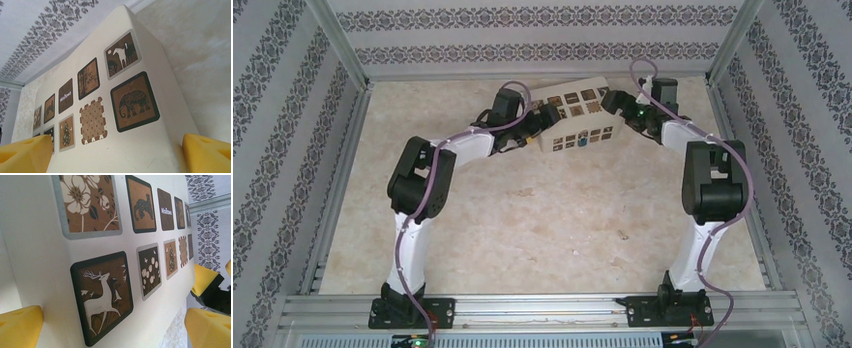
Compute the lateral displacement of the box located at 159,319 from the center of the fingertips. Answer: The lateral offset of the box located at 159,319 from the gripper fingertips is 4.1 centimetres to the right.
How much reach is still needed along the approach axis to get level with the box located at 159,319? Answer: Projected onto the approach axis, the distance from the fingertips to the box located at 159,319 comes to 2.5 centimetres.
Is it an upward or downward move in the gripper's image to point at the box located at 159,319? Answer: As shown by the wrist cam, the gripper reaches the box located at 159,319 in aim by moving down.
